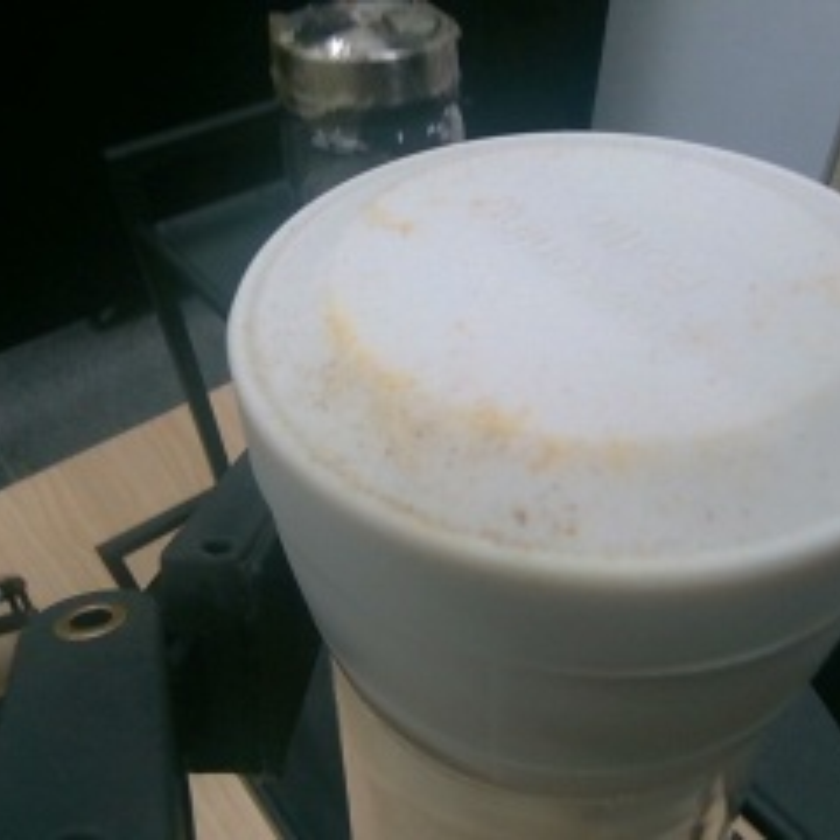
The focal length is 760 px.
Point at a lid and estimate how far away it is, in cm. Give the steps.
Location: (362, 54)
Edges: (270, 63), (456, 52)
Size in the image = sqrt((456 - 270)^2 + (63 - 52)^2) = 186 px
Real size ≈ 5.0 cm
Distance from the camera = focal length * real size / size in the image = 760 * 5.0 / 186 = 20.4 cm
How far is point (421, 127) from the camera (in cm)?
21.4
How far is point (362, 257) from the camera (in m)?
0.07
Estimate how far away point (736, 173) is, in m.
0.08
